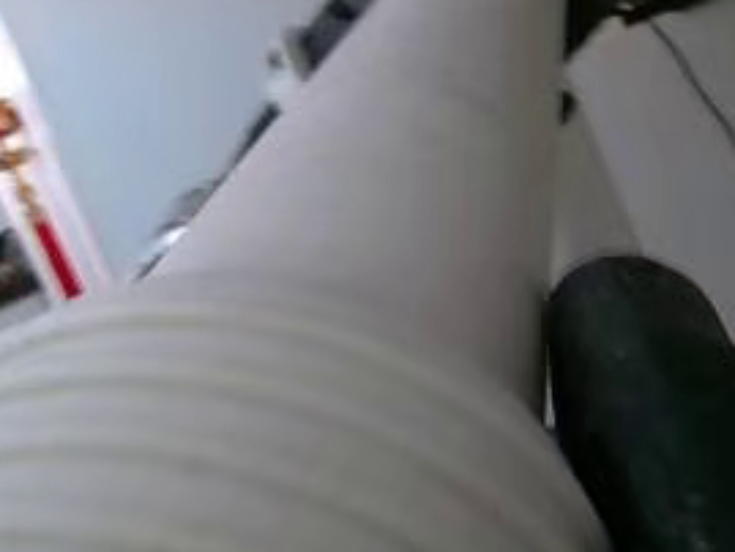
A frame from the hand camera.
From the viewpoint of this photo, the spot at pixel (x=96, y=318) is 8.2 cm away.
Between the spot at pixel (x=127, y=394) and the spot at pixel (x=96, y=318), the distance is 1.0 cm.
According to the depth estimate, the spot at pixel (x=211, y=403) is 7.3 cm from the camera.
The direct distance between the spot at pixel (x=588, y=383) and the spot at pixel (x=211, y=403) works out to 3.0 cm.
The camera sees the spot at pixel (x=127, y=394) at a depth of 7.4 cm.
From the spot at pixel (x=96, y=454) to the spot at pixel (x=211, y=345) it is 1.2 cm.
